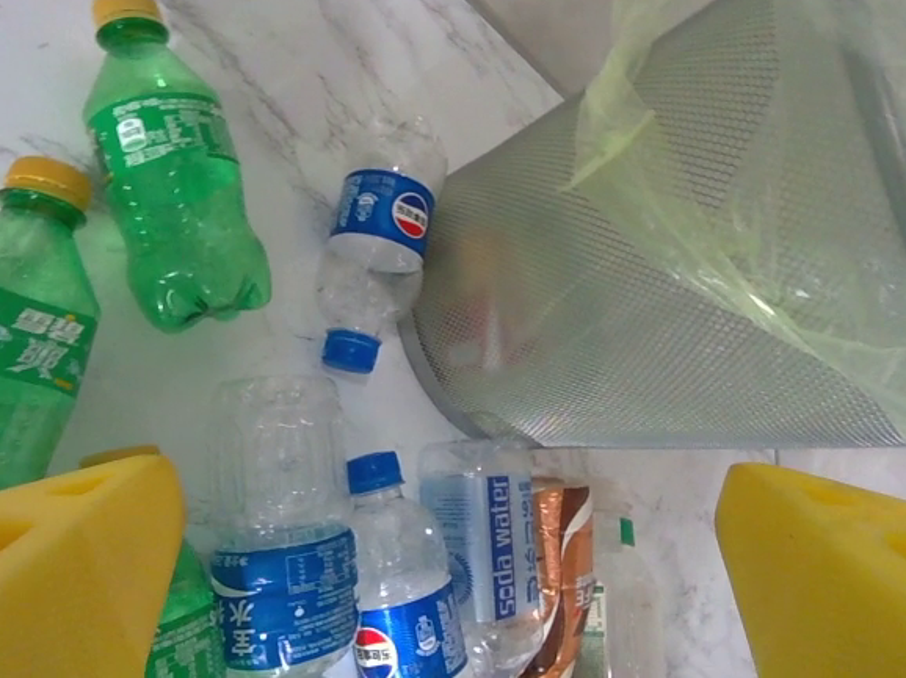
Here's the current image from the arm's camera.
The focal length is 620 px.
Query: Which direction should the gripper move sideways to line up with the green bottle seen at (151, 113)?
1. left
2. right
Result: 1.
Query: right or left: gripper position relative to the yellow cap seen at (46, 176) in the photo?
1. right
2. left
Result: 1.
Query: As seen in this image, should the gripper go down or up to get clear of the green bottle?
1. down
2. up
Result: 1.
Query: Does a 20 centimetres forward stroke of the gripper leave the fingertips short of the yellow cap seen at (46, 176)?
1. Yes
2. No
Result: 2.
